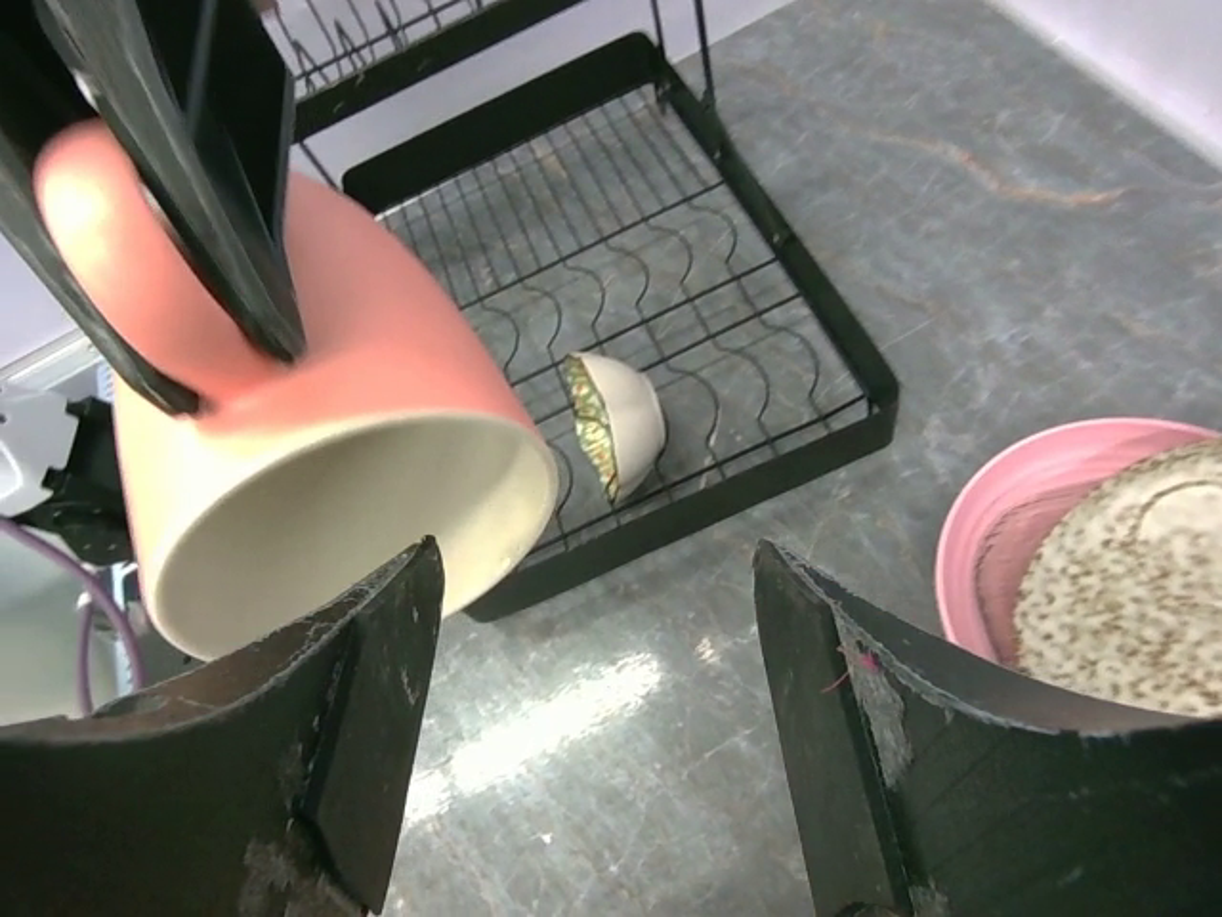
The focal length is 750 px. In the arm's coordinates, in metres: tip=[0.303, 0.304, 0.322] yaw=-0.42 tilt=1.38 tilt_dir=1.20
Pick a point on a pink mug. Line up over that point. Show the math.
Pink mug: pixel (252, 524)
Spot straight below the gripper: (730, 762)
Gap right in the picture ≈ -0.073 m
Gap up in the picture ≈ 0.011 m
Picture right, in the arm's axes = (cos(yaw), sin(yaw)) = (cos(-0.42), sin(-0.42)) = (0.913, -0.408)
Picture up, in the arm's axes = (-sin(yaw), cos(yaw)) = (0.408, 0.913)
Move = gap right × picture right + gap up × picture up = -0.073 × (0.913, -0.408) + 0.011 × (0.408, 0.913) = (-0.062, 0.040) m
Goal = tip + move = (0.303, 0.304) + (-0.062, 0.040) = (0.241, 0.344) m
Length of the move = √((-0.062)² + 0.040²) = 0.074 m
Already lined up (within 0.02 m)? 0.074 ≥ 0.02, so no
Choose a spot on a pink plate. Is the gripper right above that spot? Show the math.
Pink plate: pixel (1079, 453)
Spot straight below the gripper: (730, 762)
Gap right in the picture ≈ 0.208 m
Gap up in the picture ≈ 0.149 m
Picture right, in the arm's axes = (cos(yaw), sin(yaw)) = (cos(-0.42), sin(-0.42)) = (0.913, -0.408)
Picture up, in the arm's axes = (-sin(yaw), cos(yaw)) = (0.408, 0.913)
Move = gap right × picture right + gap up × picture up = 0.208 × (0.913, -0.408) + 0.149 × (0.408, 0.913) = (0.251, 0.051) m
Goal = tip + move = (0.303, 0.304) + (0.251, 0.051) = (0.554, 0.355) m
Length of the move = √(0.251² + 0.051²) = 0.256 m
Lined up (within 0.02 m)? 0.256 ≥ 0.02, so no
